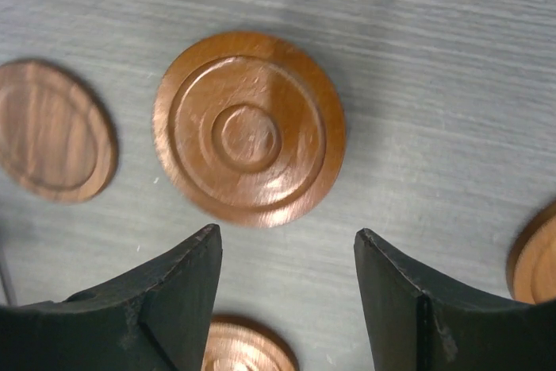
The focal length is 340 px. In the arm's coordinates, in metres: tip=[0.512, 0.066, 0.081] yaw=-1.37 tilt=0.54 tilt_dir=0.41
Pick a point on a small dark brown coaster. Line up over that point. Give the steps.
Small dark brown coaster: pixel (44, 124)
Spot straight below the gripper: (299, 194)
Error right in the image ≈ -0.157 m
Error up in the image ≈ 0.036 m
Image right, in the arm's axes = (cos(yaw), sin(yaw)) = (cos(-1.37), sin(-1.37)) = (0.199, -0.980)
Image up, in the arm's axes = (-sin(yaw), cos(yaw)) = (0.980, 0.199)
Move = error right · image right + error up · image up = -0.157 · (0.199, -0.980) + 0.036 · (0.980, 0.199) = (0.004, 0.161) m
Goal = tip + move = (0.512, 0.066) + (0.004, 0.161) = (0.516, 0.227) m
Distance to move = √(0.004² + 0.161²) = 0.161 m
Lined up already (within 0.02 m)? 0.161 ≥ 0.02, so no
